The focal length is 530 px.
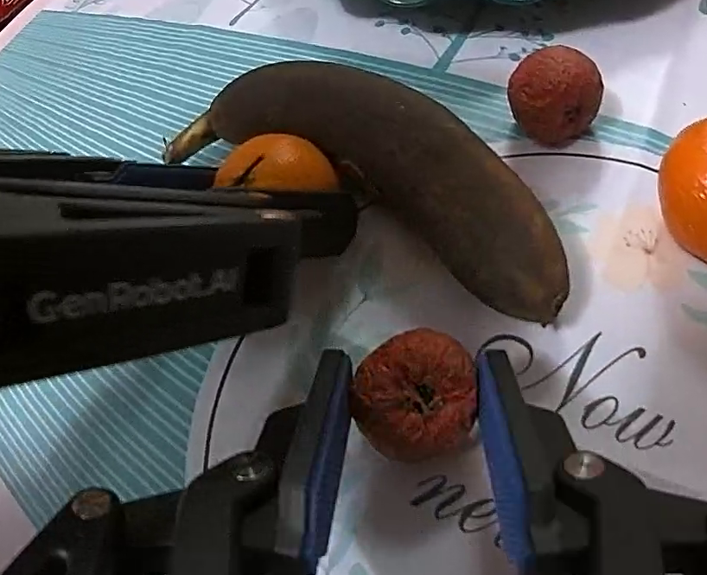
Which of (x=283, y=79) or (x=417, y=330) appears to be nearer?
(x=417, y=330)

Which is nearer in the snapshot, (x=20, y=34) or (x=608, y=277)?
(x=608, y=277)

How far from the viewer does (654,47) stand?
17.1 cm

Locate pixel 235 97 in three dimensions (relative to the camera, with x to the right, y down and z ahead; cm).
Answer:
(-4.2, -6.4, 17.1)

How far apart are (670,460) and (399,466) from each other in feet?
0.229

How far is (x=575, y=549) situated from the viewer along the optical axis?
64mm

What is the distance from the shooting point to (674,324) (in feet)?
0.414

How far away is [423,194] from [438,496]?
8.1 cm

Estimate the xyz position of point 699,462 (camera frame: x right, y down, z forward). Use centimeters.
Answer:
(8.6, 4.7, 10.8)

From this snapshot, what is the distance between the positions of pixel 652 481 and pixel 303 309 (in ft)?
0.360

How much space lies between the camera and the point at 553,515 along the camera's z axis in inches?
2.75

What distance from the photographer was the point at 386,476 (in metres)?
0.131

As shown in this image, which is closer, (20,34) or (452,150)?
(452,150)

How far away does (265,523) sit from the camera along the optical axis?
0.074 metres

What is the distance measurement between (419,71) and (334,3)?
0.077 metres

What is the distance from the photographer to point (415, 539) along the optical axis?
0.122 metres

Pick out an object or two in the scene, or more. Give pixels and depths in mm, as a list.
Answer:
- wrinkled red lychee (411, 394): 110 mm

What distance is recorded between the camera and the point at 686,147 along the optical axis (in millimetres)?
118
